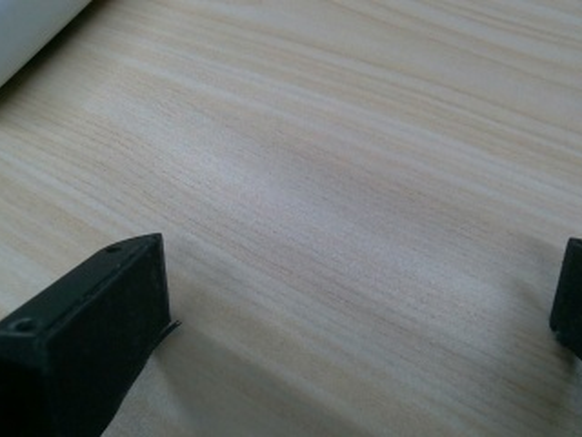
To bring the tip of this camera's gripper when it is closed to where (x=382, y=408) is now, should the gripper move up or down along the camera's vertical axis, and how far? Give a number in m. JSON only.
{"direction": "down", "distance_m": 0.036}

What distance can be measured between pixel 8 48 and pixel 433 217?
135 mm

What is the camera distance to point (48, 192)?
11.8 cm

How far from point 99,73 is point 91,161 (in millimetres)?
37

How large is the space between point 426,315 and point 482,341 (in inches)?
0.56

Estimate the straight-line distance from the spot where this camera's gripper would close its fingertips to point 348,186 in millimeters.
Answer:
16

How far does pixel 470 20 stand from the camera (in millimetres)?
141

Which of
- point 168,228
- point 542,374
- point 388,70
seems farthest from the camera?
point 388,70

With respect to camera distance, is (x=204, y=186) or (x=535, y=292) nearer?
(x=535, y=292)

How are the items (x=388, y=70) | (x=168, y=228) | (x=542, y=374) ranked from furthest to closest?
(x=388, y=70) > (x=168, y=228) > (x=542, y=374)

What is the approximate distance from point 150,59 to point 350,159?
0.080 meters

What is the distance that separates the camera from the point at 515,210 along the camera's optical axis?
0.105 meters

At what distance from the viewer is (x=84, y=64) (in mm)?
142

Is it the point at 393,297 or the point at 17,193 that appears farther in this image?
the point at 17,193

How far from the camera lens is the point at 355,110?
12.5 cm

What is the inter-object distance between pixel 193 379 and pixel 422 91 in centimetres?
10.8

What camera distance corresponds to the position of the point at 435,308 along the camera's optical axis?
0.312ft

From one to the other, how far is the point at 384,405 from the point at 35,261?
0.095 meters

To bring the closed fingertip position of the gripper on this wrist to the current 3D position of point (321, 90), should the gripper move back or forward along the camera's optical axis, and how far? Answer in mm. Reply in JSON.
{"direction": "forward", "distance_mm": 18}

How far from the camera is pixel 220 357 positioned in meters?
0.094

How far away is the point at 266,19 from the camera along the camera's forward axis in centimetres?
14.8

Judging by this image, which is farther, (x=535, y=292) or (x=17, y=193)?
(x=17, y=193)

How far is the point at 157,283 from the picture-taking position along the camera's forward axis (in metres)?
0.079

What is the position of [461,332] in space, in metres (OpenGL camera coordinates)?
(0.041, -0.027, -0.092)

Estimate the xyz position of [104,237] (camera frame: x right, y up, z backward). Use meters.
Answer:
(-0.050, -0.005, -0.110)

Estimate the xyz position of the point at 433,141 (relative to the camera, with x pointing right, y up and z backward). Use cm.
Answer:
(4.4, 2.4, -11.8)

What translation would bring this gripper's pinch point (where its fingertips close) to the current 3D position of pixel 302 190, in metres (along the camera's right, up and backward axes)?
(-0.013, 0.015, -0.002)
